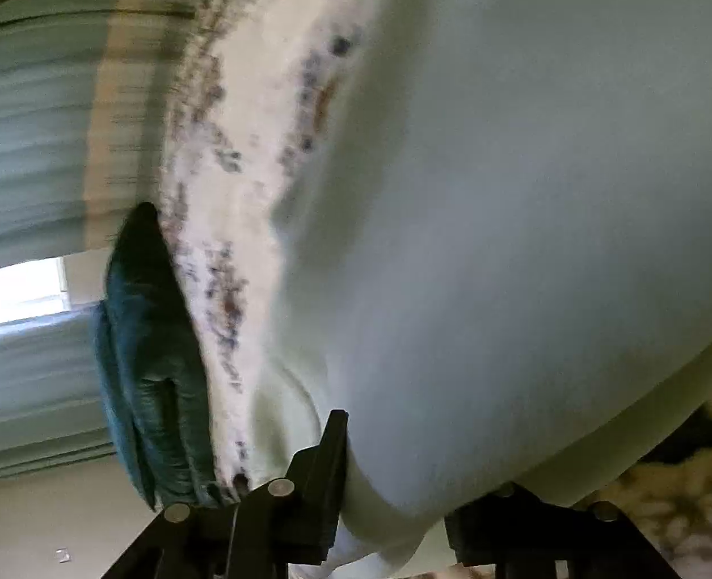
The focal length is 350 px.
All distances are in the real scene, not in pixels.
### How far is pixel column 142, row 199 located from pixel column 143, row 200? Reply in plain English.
My estimate is 7 millimeters.

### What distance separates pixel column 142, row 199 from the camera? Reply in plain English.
Roughly 1227 millimeters.

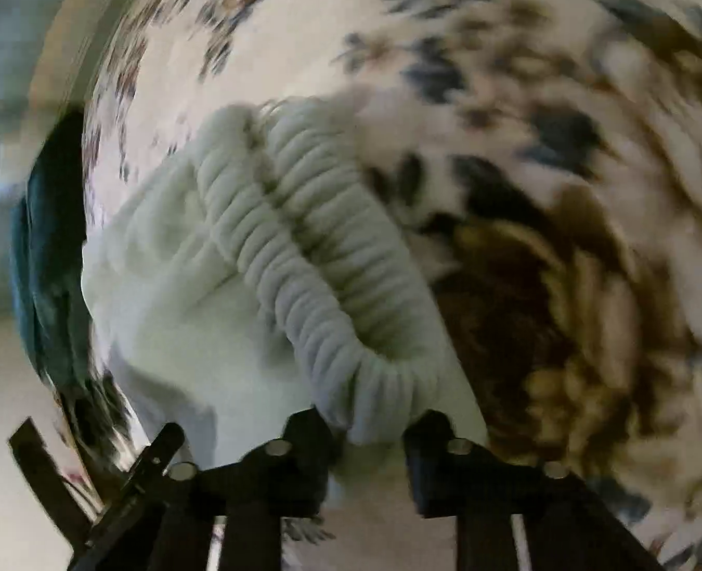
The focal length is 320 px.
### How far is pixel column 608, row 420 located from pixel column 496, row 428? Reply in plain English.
My estimate is 56 millimeters.

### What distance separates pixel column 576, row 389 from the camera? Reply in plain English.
Roughly 109 millimeters.

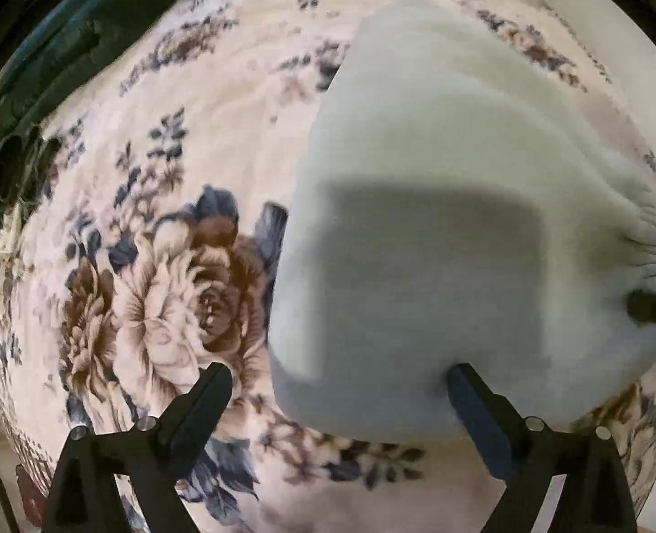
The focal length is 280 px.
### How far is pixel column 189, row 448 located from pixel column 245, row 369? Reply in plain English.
My estimate is 136 millimeters.

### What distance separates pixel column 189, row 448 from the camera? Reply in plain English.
Roughly 63 millimeters.

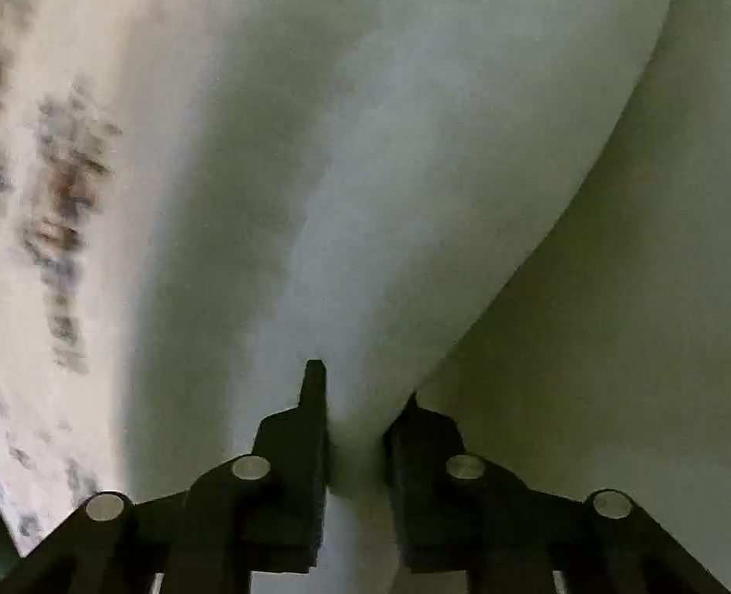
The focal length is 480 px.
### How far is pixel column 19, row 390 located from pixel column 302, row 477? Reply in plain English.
My estimate is 323 millimeters.

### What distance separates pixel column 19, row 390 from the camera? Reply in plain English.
Roughly 288 millimeters.

